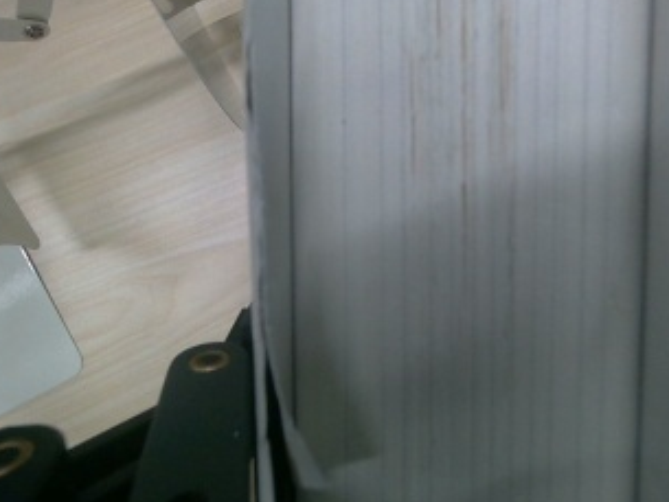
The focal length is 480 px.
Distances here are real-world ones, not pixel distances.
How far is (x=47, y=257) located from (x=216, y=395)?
0.868 ft

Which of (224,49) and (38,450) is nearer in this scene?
(38,450)

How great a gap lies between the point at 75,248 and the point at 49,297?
0.032m

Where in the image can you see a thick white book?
(479,237)

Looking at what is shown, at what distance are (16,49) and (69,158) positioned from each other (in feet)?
0.233

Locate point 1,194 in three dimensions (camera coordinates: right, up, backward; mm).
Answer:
(-174, 30, -257)

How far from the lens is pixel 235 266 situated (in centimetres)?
28.2

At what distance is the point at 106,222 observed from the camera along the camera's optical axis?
28.5 cm

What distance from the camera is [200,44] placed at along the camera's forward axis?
28.4cm

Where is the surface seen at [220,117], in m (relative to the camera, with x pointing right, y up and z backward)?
(-0.066, 0.079, -0.283)

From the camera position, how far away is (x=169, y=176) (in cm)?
28.4

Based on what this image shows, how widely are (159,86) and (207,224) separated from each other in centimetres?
8.6

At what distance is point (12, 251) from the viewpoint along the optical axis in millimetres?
283

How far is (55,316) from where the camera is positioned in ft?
0.931

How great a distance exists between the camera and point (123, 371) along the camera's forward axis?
284 mm

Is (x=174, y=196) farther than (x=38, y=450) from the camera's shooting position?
Yes

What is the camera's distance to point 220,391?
0.069 m
